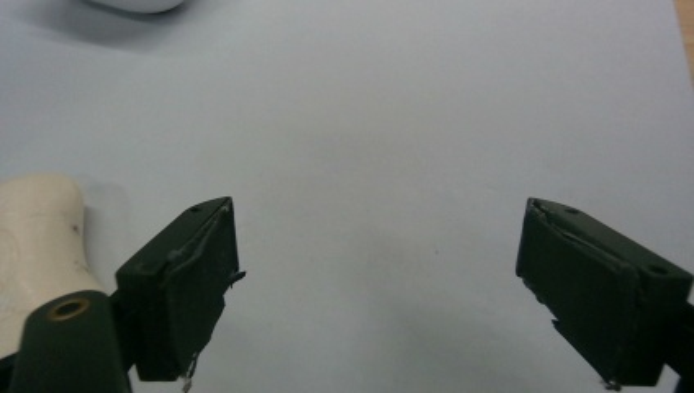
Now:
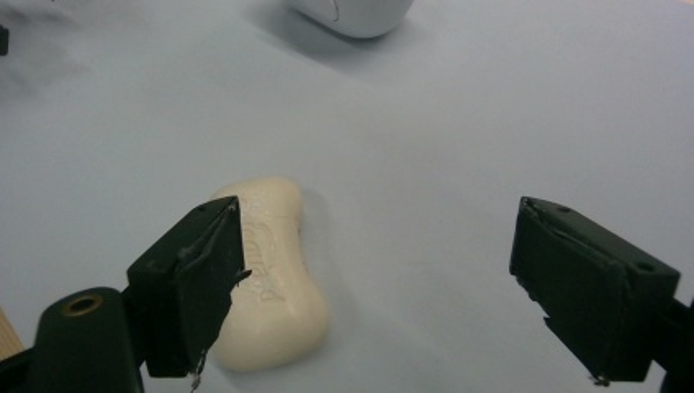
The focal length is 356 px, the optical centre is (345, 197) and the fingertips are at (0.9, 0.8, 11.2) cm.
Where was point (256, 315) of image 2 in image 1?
out of view
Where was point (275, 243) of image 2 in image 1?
[20, 246]
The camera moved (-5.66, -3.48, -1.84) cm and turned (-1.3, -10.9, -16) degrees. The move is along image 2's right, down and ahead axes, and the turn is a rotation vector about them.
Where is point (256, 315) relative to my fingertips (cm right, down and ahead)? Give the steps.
Same point in image 1: out of view, so can't triangulate
Depth by eye ≈ 14.3 cm
Right of the camera = (x - centre x) * depth / focal length = (256 - 345) * 14.3 / 356 = -3.6 cm
Down from the camera = (y - centre y) * depth / focal length = (315 - 197) * 14.3 / 356 = 4.7 cm
Offset = (right, down, depth) - fingertips = (-3.6, 4.7, 14.3) - (0.9, 0.8, 11.2) = (-4.5, 3.9, 3.1) cm
If I closed now, would that point be between the fingertips? no
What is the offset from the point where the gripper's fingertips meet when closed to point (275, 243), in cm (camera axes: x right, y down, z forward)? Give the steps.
Same point in image 1: (20, 246)
Lens distortion: small
Corrected for the turn = (20, 246) rotated by (1.3, 10.9, 16) degrees = (127, 161)
Disparity in x = 127 - 275 = -148 px
Pixels from centre = 127 - 345 = -218 px
Depth = (focal length * move right - pixels from centre * move ahead) / disparity = (356 * (-5.66) - (-218) * (-1.84)) / (-148) = (-2014.96 - 401.12) / (-148) = -2416.08 / (-148) = 16.3 cm
Right of the camera = (x - centre x) * depth / focal length = (275 - 345) * 16.3 / 356 = -3.2 cm
Down from the camera = (y - centre y) * depth / focal length = (243 - 197) * 16.3 / 356 = 2.1 cm
Offset = (right, down, depth) - fingertips = (-3.2, 2.1, 16.3) - (0.9, 0.8, 11.2) = (-4.1, 1.3, 5.1) cm
If I closed now, would that point be between the fingertips? no
